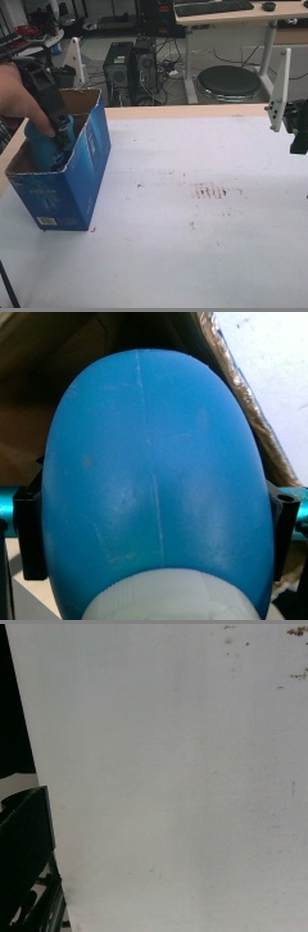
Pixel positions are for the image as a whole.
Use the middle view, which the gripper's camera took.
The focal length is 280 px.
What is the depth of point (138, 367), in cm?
7.6
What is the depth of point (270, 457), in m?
0.080
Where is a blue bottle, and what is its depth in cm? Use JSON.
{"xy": [154, 485], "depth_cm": 6.6}
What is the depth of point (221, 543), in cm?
6.4
